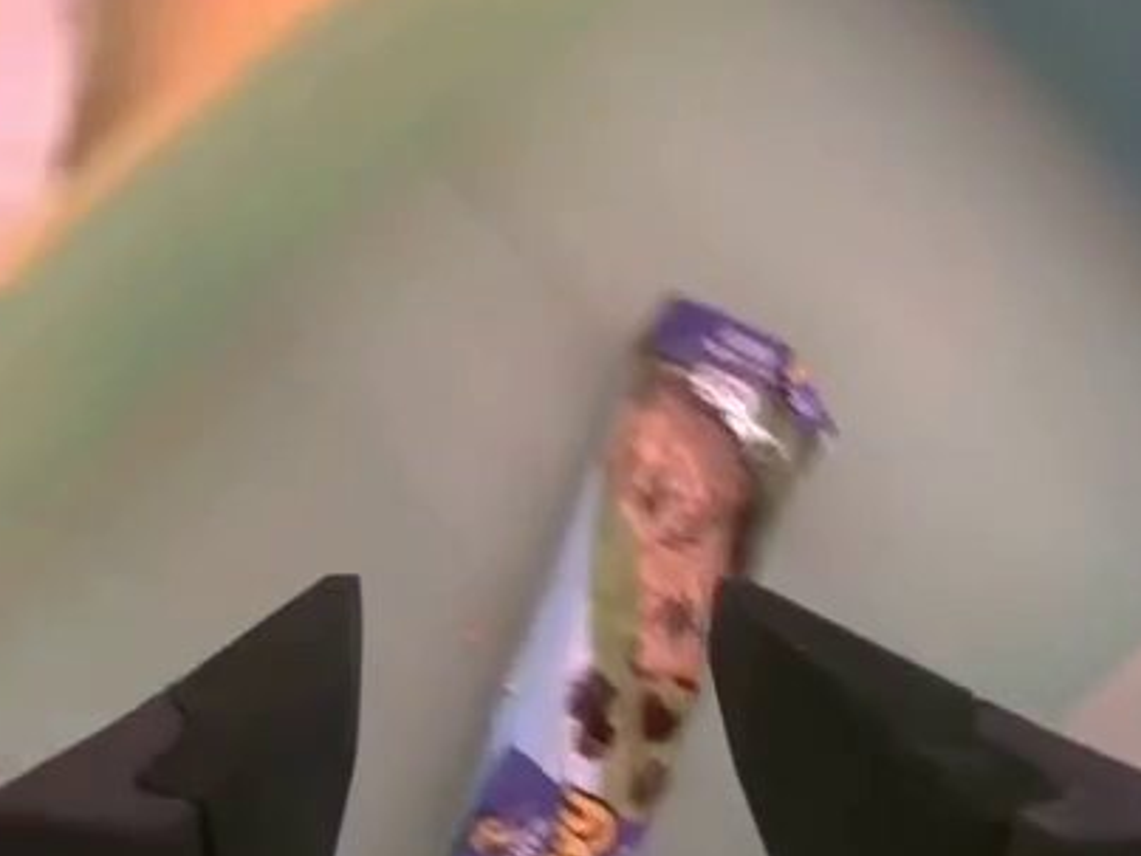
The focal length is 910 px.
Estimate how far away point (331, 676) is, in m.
0.096
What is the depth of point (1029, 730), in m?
0.070
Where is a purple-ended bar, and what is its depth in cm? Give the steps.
Location: (636, 665)
Endpoints: (526, 634), (690, 709)
Span in the image = sqrt((690 - 526)**2 + (709 - 634)**2) = 180 px
Physical span ~ 3.2 cm
Depth = focal length * physical span / span in the image = 910 * 3.2 / 180 = 16.2 cm
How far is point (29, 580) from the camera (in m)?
0.179
